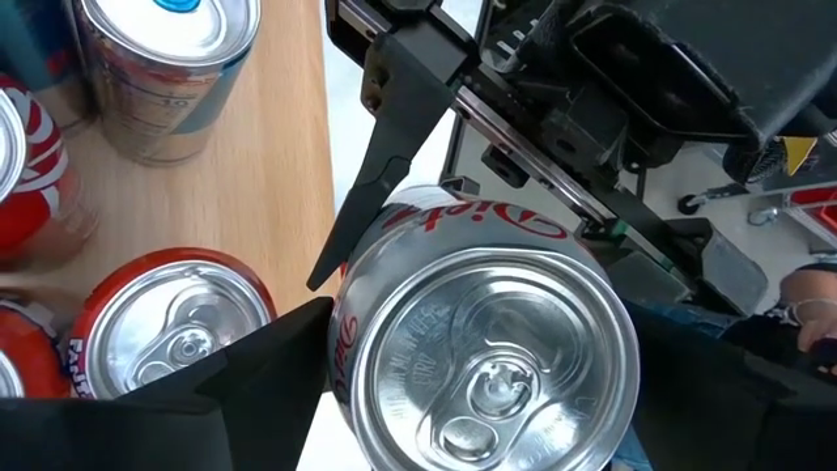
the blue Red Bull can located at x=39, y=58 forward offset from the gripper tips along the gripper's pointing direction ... 6cm
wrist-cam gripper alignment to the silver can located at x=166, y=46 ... left 9cm / up 7cm
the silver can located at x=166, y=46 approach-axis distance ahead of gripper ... 4cm
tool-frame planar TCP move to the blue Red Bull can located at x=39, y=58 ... left 14cm / up 6cm
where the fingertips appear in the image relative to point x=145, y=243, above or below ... below
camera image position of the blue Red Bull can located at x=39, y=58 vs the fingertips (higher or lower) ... higher
